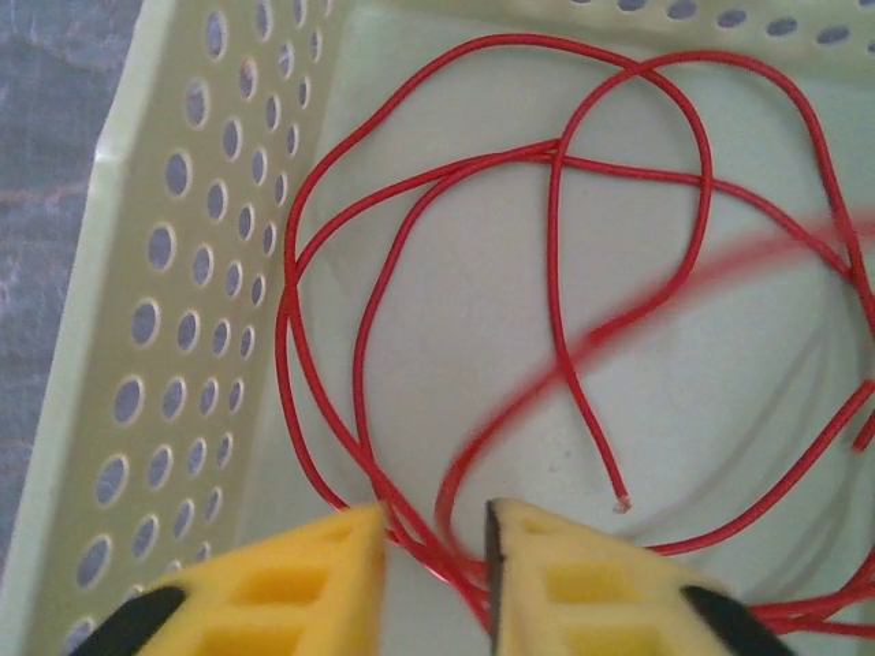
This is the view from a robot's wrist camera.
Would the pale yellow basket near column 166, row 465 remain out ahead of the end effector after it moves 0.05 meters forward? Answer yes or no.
no
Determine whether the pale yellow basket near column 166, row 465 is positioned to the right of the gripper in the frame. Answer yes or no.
no
